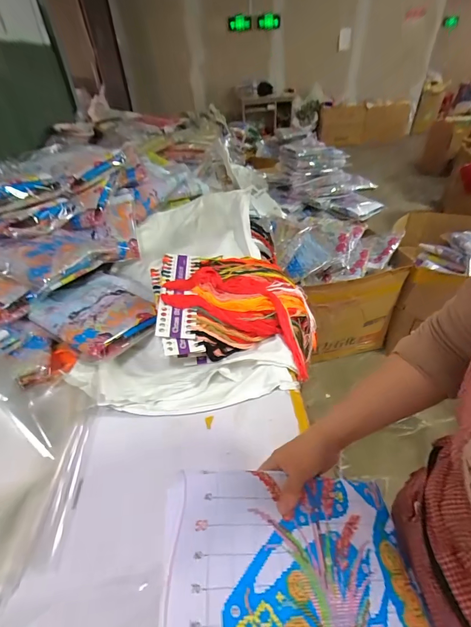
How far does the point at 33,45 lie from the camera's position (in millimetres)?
1873

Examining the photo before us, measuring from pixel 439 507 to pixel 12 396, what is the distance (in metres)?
0.71

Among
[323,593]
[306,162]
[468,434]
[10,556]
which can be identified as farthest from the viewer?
[306,162]

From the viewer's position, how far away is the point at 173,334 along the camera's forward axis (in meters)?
0.68

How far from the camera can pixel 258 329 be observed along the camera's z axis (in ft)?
2.44

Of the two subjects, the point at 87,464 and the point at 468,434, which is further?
the point at 87,464

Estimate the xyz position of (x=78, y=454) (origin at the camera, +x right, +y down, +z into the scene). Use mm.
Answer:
(-289, 260, 576)

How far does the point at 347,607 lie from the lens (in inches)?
13.46

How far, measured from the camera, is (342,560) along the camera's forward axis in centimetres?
37.1

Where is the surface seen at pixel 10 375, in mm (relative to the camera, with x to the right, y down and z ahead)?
(-465, 128, 645)

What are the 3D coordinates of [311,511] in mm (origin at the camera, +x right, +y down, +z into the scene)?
(98, 254, 400)

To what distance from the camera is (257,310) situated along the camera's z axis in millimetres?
756

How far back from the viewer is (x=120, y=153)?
3.613 feet

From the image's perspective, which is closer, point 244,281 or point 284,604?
point 284,604

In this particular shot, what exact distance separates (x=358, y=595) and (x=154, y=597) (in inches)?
10.78

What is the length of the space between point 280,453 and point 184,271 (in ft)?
1.63

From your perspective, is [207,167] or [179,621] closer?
[179,621]

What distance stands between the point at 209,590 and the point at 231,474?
11.0 centimetres

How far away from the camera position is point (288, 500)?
1.283 feet

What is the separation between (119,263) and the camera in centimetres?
100.5

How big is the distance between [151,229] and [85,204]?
21.5cm

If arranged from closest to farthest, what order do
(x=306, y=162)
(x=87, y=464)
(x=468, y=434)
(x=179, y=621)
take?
(x=468, y=434)
(x=179, y=621)
(x=87, y=464)
(x=306, y=162)

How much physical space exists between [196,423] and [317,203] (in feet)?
5.59
